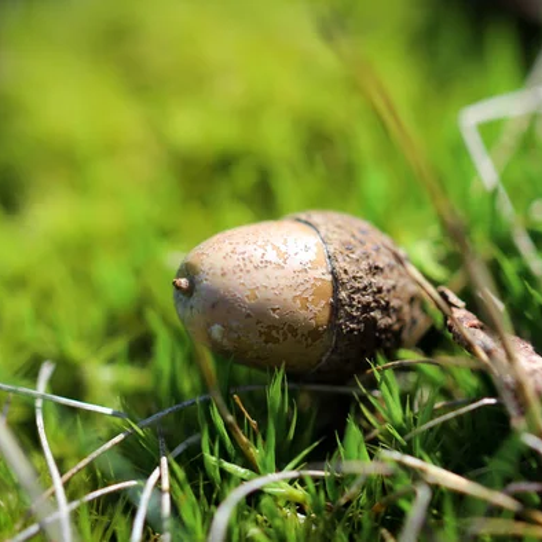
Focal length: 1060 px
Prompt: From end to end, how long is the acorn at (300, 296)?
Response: 22 millimetres.

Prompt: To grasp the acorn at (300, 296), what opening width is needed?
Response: 14 millimetres.

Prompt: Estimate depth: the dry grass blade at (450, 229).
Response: 80 millimetres.

